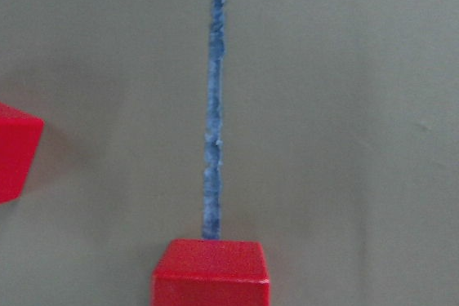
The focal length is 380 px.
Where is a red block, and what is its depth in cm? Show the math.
Location: (211, 284)
Edges: (152, 283), (269, 283)
Size in the image = 269 - 152 = 117 px
True size ≈ 4.9 cm
Depth = focal length · true size / size in the image = 380 · 4.9 / 117 = 15.9 cm
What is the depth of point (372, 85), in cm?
19.7
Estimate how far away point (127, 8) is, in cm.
21.0
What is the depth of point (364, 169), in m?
0.198
